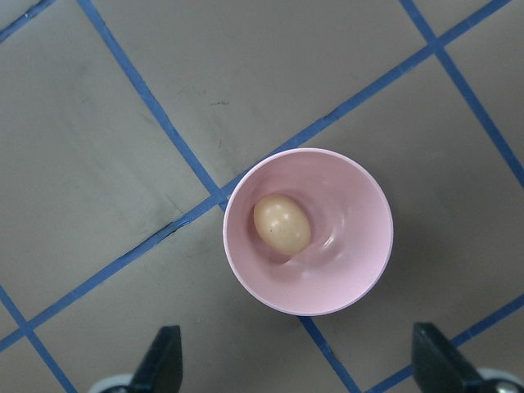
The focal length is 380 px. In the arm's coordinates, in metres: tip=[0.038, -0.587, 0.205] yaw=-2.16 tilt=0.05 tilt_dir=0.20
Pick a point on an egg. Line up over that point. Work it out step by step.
Egg: pixel (282, 225)
Where the gripper would land: (285, 250)
Offset right in the picture ≈ -0.002 m
Offset up in the picture ≈ 0.021 m
Picture right, in the arm's axes = (cos(yaw), sin(yaw)) = (cos(-2.16), sin(-2.16)) = (-0.556, -0.831)
Picture up, in the arm's axes = (-sin(yaw), cos(yaw)) = (0.831, -0.556)
Move = offset right × picture right + offset up × picture up = -0.002 × (-0.556, -0.831) + 0.021 × (0.831, -0.556) = (0.019, -0.010) m
Goal = tip + move = (0.038, -0.587) + (0.019, -0.010) = (0.057, -0.597) m
Length of the move = √(0.019² + (-0.010)²) = 0.021 m
Lined up before the move (within 0.02 m)? 0.021 ≥ 0.02, so no
